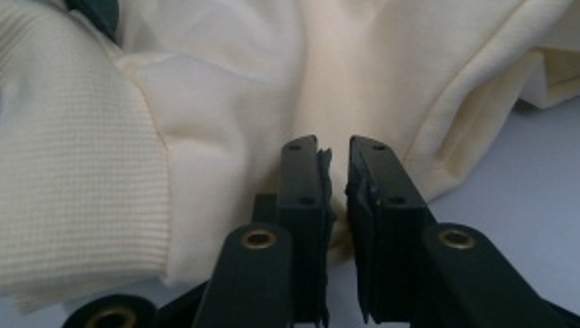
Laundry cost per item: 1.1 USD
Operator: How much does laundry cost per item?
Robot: 1.1 USD
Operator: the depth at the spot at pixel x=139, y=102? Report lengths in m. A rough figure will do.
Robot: I'd estimate 0.08 m.
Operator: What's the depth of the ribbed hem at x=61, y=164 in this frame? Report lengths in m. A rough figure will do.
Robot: 0.07 m from the camera.
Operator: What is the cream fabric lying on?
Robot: a pale, whitish surface
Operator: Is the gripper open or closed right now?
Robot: It is slightly open, with a narrow gap between its fingers.
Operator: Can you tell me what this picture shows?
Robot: A black two-fingered gripper is held over a rumpled cream-coloured garment with a ribbed band, lying on a pale surface.
